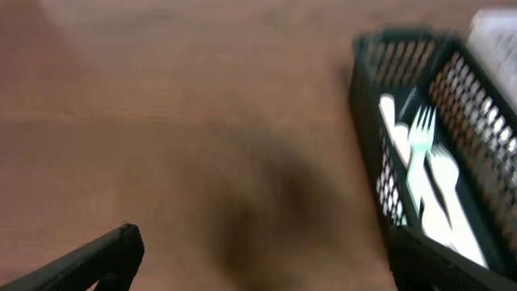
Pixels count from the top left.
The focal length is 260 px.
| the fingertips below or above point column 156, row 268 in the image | above |
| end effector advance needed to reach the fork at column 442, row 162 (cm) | 19.0 |
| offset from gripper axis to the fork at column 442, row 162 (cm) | right: 20.9, then down: 7.7 |
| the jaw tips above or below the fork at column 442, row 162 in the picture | below |
